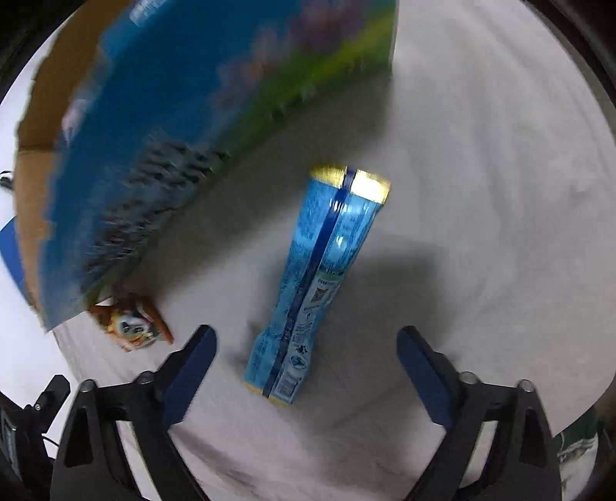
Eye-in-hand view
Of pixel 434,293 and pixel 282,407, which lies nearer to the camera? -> Closer: pixel 434,293
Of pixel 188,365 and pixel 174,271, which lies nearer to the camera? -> Closer: pixel 188,365
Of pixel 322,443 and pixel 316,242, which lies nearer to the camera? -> Closer: pixel 316,242
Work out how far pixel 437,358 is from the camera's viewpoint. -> 3.0 inches, roughly.
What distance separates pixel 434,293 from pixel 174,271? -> approx 6.3 inches
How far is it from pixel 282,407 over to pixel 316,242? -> Around 4.8 inches.
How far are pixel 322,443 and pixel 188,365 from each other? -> That's roughly 5.4 inches.
